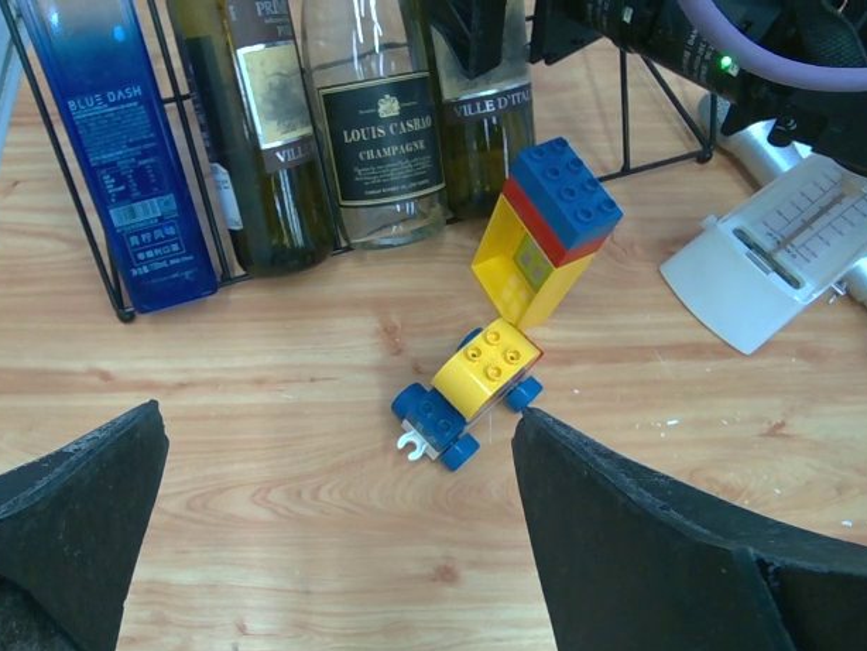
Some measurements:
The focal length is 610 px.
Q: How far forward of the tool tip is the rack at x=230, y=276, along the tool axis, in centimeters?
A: 25.7
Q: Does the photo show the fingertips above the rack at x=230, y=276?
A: no
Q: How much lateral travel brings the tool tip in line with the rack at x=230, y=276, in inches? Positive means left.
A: 3.4
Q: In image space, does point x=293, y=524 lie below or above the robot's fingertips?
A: below
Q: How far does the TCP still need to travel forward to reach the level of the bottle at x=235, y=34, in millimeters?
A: 290
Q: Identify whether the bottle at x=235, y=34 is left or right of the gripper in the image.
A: left
